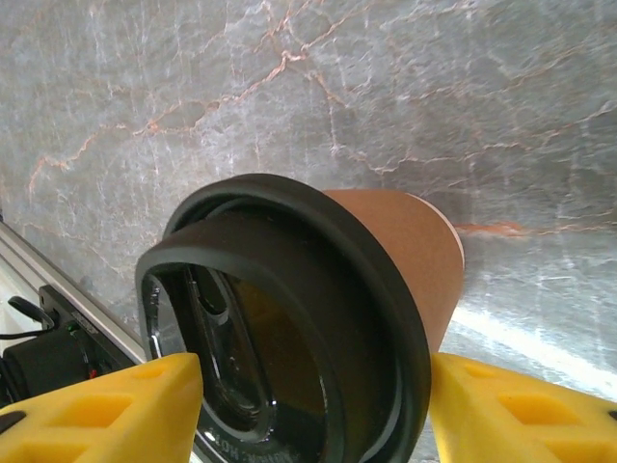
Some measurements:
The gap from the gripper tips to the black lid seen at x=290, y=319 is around 24 millimetres.
